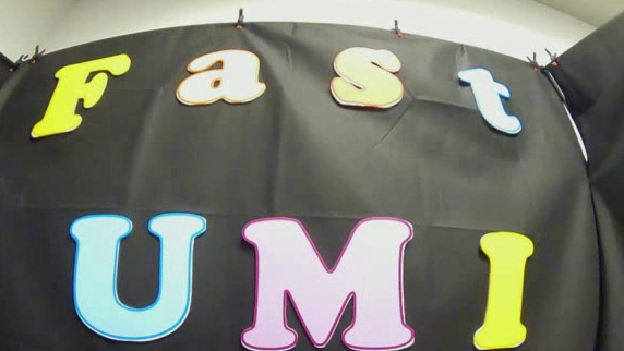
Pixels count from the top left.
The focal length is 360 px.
- Estimate the camera's range to point column 600, row 274.
- 0.760 metres
- Estimate the camera's range to point column 211, row 176.
- 0.797 metres
- Estimate the camera's range to point column 340, row 294.
- 0.681 metres
- Estimate the camera's range to point column 407, row 77.
- 0.995 metres
- Estimate the camera's range to point column 586, row 318.
- 0.693 metres
- Estimate the camera's range to point column 477, row 270.
- 0.733 metres
- Work out how far point column 407, row 77 is from point column 340, row 294.
- 0.723 metres
